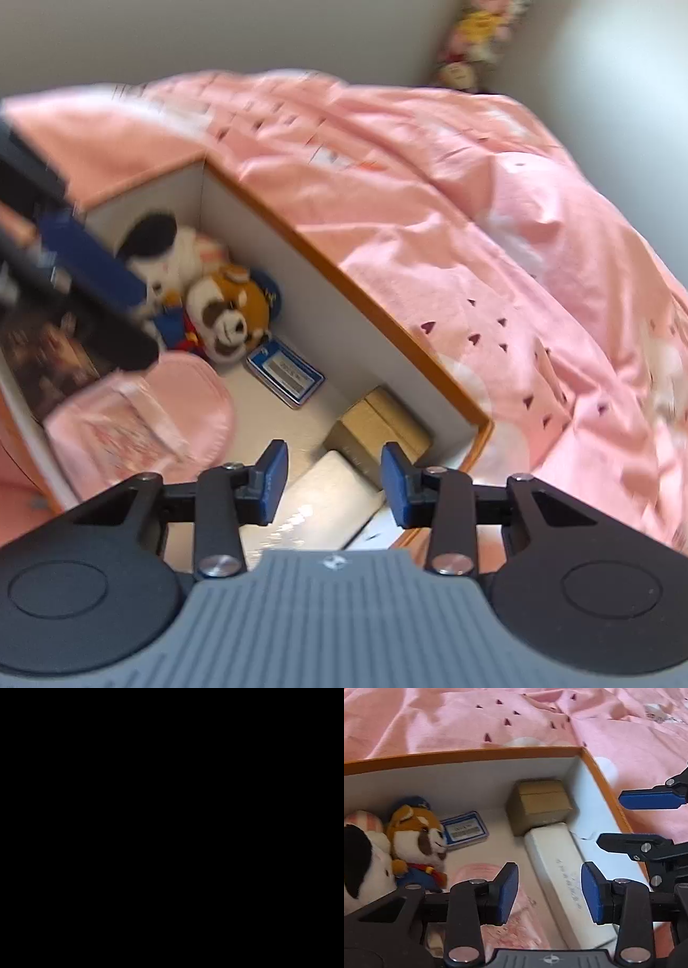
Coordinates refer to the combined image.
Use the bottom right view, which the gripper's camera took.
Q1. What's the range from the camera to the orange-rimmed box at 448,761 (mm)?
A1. Estimated at 263 mm.

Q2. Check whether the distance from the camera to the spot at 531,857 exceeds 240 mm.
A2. yes

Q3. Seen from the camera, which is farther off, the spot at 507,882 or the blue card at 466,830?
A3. That would be the blue card at 466,830.

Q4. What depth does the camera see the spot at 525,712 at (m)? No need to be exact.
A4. 0.43 m.

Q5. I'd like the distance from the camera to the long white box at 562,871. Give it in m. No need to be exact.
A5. The camera is 0.33 m from the long white box at 562,871.

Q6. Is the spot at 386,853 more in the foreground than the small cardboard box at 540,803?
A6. yes

